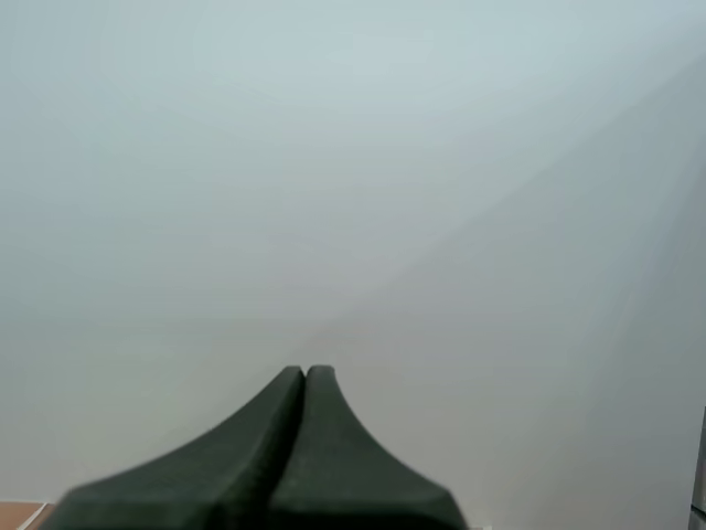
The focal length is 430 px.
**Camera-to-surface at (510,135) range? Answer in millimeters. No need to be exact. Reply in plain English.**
About 484 millimetres from the camera.

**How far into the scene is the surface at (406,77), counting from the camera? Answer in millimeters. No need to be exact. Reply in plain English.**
Looks like 483 millimetres.

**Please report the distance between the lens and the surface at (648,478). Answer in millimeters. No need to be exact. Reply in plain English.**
It's roughly 542 millimetres from the lens.

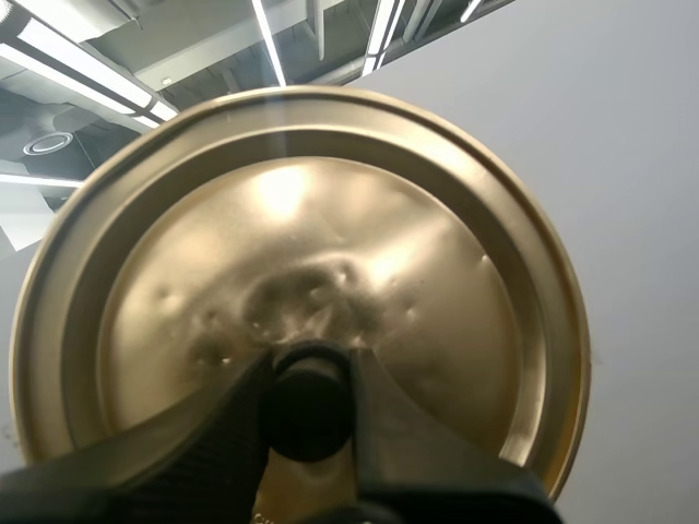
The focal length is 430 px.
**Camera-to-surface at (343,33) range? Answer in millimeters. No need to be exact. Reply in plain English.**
About 2827 millimetres from the camera.

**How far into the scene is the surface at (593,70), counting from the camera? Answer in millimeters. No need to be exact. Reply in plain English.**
Looks like 380 millimetres.

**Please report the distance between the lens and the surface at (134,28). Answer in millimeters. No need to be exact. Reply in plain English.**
It's roughly 2145 millimetres from the lens.

